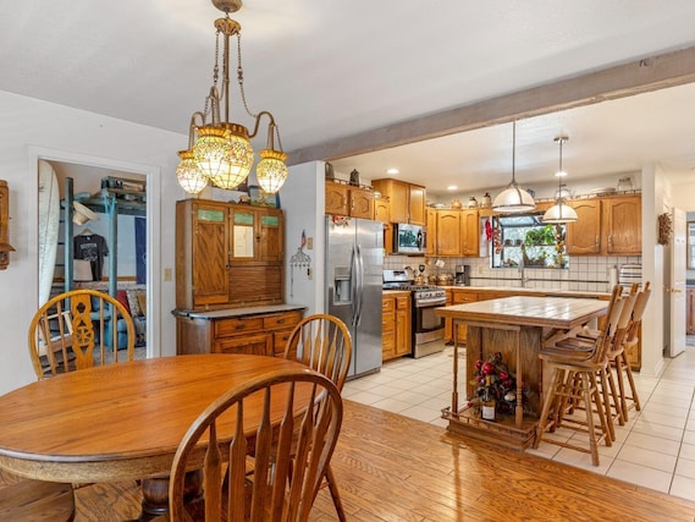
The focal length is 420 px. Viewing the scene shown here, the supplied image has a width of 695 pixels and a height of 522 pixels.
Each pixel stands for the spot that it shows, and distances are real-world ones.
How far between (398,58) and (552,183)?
14.6 feet

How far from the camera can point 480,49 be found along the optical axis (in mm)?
2295

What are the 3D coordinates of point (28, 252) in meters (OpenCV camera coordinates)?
(-2.32, -0.06, 3.05)

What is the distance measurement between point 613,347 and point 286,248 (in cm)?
309

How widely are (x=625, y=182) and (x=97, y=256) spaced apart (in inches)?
272

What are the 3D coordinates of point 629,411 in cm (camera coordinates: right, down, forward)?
(240, 128, 351)

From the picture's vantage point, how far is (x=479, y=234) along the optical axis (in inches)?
254

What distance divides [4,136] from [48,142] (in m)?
0.26

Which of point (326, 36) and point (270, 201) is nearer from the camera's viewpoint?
point (326, 36)

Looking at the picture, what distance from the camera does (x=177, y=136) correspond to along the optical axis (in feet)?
12.9

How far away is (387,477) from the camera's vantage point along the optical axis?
2459mm

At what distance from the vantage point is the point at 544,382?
3086 millimetres

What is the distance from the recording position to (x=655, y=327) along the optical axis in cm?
462

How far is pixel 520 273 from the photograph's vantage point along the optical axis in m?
6.23

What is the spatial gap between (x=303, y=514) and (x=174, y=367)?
3.81ft

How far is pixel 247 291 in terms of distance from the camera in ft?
13.6

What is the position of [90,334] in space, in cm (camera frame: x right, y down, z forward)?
(-145, 42, 237)

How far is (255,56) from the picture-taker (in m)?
2.41

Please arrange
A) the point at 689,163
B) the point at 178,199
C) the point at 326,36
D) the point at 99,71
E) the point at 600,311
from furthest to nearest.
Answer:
1. the point at 689,163
2. the point at 178,199
3. the point at 600,311
4. the point at 99,71
5. the point at 326,36

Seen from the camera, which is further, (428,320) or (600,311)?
(428,320)

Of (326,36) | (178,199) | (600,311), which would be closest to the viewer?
(326,36)

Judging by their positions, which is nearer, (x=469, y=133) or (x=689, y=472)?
(x=689, y=472)

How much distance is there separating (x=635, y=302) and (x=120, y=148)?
4.31 meters
